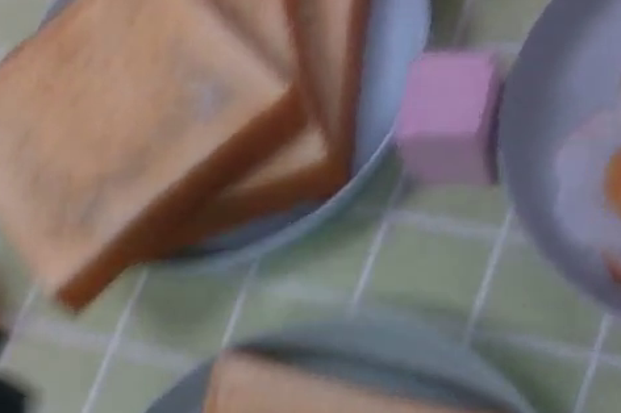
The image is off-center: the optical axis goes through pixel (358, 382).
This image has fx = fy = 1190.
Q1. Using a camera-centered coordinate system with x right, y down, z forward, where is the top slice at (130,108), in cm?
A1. (-8.8, -10.6, 46.2)

